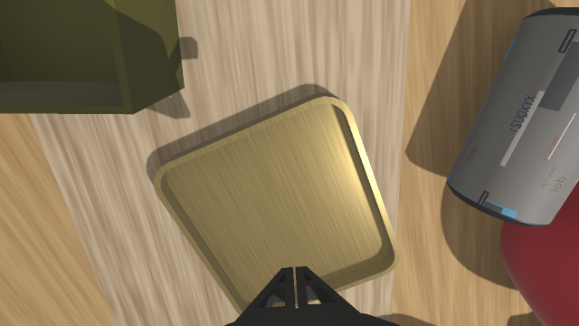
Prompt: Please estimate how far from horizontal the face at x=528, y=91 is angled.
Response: 64 degrees

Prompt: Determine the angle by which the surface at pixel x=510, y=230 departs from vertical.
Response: 15 degrees

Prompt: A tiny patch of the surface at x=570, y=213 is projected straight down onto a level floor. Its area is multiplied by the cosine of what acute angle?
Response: 83 degrees

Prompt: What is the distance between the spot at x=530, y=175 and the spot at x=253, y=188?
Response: 0.178 meters

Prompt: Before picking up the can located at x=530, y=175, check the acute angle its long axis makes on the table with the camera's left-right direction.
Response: 76 degrees

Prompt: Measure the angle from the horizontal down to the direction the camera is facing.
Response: 68 degrees

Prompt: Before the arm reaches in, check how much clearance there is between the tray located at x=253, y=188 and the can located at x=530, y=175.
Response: 0.047 meters

